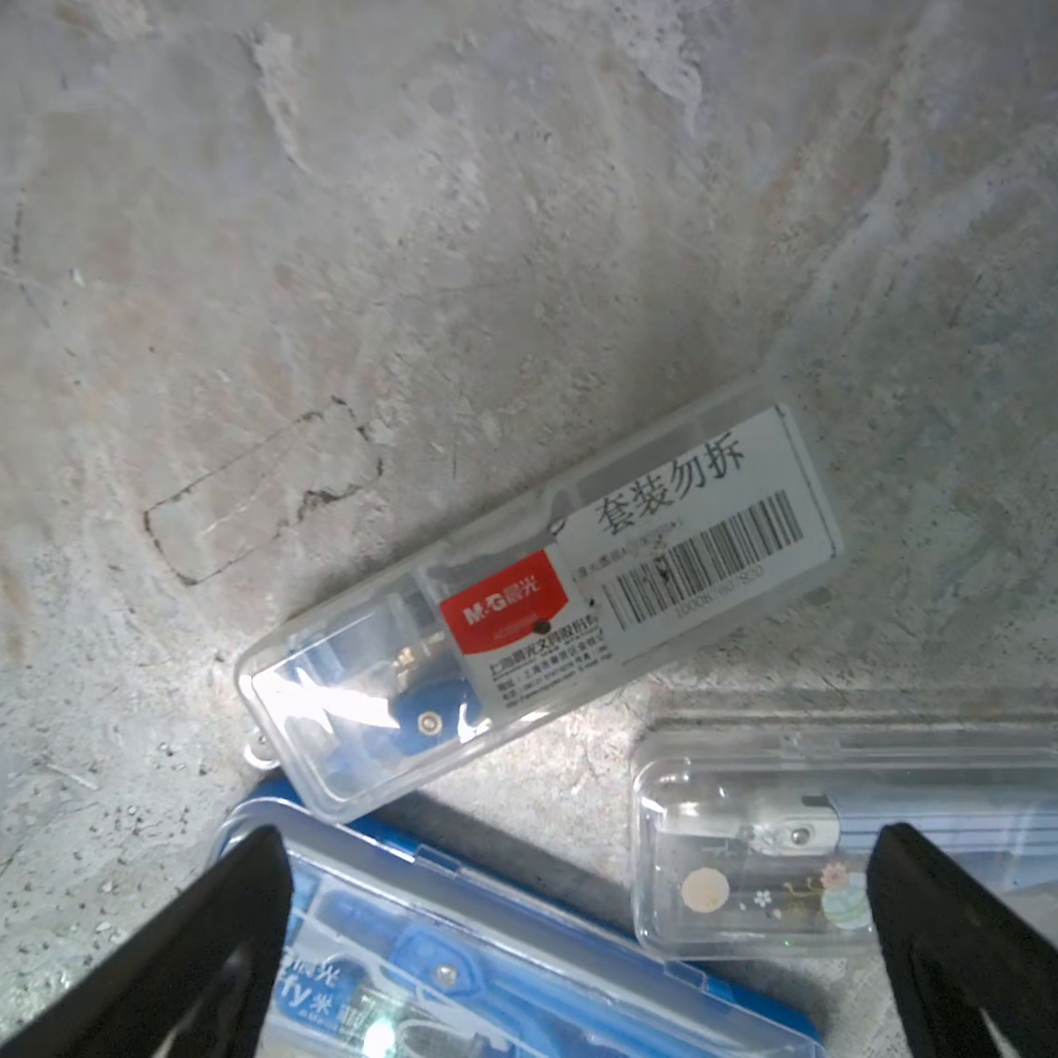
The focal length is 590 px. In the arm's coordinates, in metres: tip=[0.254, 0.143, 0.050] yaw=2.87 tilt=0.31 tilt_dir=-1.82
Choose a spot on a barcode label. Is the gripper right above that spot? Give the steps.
Barcode label: pixel (763, 526)
Going straight down, the gripper lands at: (574, 719)
Error right in the picture ≈ 0.042 m
Error up in the picture ≈ 0.044 m
Picture right, in the arm's axes = (cos(yaw), sin(yaw)) = (cos(2.87), sin(2.87)) = (-0.963, 0.268)
Picture up, in the arm's axes = (-sin(yaw), cos(yaw)) = (-0.268, -0.963)
Move = error right × picture right + error up × picture up = 0.042 × (-0.963, 0.268) + 0.044 × (-0.268, -0.963) = (-0.052, -0.031) m
New position = tip + move = (0.254, 0.143) + (-0.052, -0.031) = (0.202, 0.112) m
Length of the move = √((-0.052)² + (-0.031)²) = 0.061 m
Lined up (within 0.02 m)? 0.061 ≥ 0.02, so no
